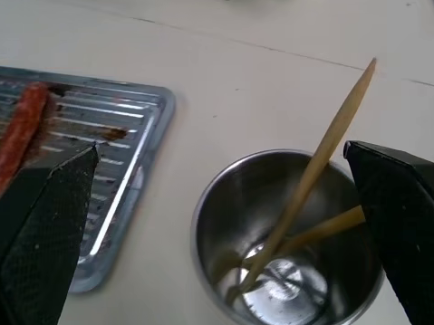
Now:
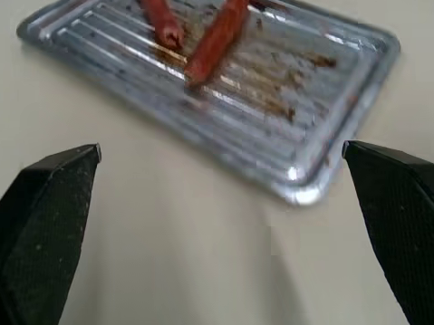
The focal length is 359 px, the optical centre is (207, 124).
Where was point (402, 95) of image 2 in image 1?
[183, 146]
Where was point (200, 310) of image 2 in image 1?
out of view
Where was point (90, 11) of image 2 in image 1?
out of view
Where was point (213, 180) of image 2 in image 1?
hidden
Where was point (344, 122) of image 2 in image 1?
[131, 193]
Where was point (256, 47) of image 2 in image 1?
[57, 136]
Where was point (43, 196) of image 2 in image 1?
on the gripper
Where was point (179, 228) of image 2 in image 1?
out of view
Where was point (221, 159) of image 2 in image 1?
hidden
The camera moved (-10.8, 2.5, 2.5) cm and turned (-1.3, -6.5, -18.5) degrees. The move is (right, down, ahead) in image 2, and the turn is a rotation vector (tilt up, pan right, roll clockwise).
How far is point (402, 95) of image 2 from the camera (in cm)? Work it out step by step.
In image 1: (183, 146)
Lens distortion: small
Corrected for the turn = (183, 146) rotated by (1.3, 6.5, 18.5) degrees = (219, 136)
Shift in x = 219 − 402 = -183 px
Pixels from centre = 219 − 207 = 12 px
Depth = (focal length × move right − pixels from centre × move ahead) / shift = (359 × (-10.8) − 12 × 2.5) / (-183) = (-3877.2 − 30) / (-183) = -3907.2 / (-183) = 21.4 cm
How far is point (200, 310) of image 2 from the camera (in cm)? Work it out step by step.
In image 1: out of view, so can't triangulate
Estimated depth ≈ 14.4 cm
